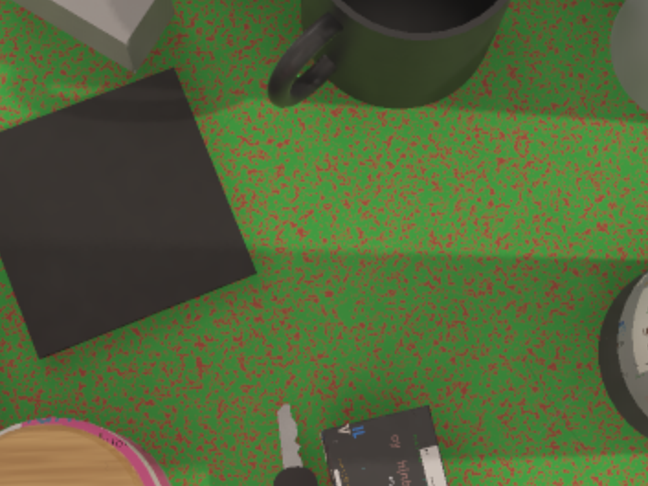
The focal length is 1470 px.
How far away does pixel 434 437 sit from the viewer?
624 millimetres

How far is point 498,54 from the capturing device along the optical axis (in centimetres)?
69.3

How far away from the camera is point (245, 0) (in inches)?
27.32

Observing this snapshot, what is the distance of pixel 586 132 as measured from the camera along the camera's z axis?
0.688 meters
